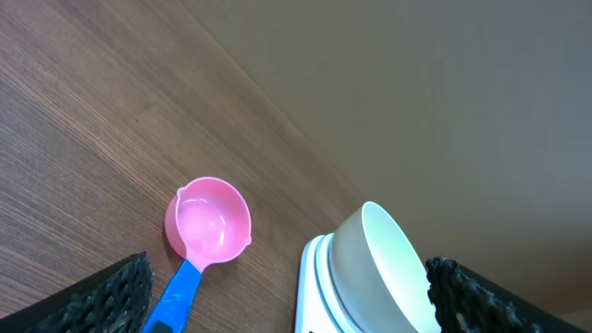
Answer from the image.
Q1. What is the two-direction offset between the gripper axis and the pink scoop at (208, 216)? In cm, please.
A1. 8.2 centimetres left / 9.3 centimetres down

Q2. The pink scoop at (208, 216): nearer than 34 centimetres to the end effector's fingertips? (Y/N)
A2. Y

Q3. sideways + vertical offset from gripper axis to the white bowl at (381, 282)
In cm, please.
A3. 8.0 centimetres right / 14.9 centimetres down

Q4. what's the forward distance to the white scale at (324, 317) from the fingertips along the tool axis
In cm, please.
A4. about 14.0 centimetres

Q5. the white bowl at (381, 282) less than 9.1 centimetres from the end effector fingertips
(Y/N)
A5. N

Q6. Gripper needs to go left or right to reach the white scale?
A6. right

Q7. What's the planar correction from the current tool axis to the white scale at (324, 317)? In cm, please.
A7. 2.9 centimetres right / 20.6 centimetres down

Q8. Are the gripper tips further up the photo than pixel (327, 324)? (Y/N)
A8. Y

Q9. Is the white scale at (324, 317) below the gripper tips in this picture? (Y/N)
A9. Y

